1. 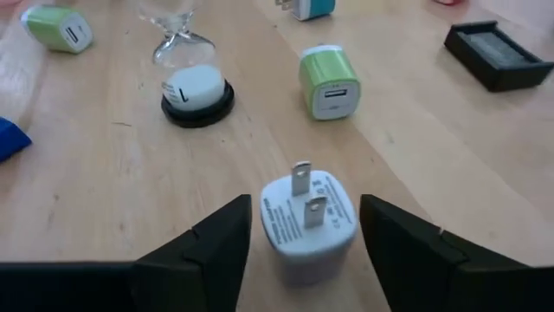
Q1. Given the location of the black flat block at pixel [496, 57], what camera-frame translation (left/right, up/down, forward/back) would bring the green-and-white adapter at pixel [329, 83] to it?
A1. 4.7 inches right, then 1.1 inches up, then 1.4 inches forward.

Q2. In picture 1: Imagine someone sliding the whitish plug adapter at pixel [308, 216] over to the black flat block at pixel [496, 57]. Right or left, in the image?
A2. Right.

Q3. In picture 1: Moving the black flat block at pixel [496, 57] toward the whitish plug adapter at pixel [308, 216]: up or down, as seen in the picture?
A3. Down.

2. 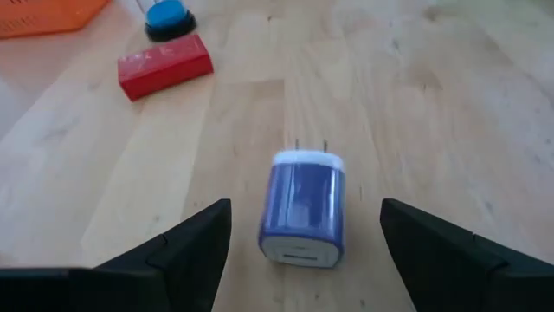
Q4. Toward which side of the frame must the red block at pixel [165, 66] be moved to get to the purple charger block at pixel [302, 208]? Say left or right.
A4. Right.

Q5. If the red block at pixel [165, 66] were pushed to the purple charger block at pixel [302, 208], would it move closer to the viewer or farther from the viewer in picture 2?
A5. Closer.

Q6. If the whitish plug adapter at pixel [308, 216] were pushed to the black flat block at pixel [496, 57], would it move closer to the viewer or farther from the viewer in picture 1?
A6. Farther.

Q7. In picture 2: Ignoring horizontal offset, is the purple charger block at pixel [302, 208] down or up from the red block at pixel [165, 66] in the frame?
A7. Down.

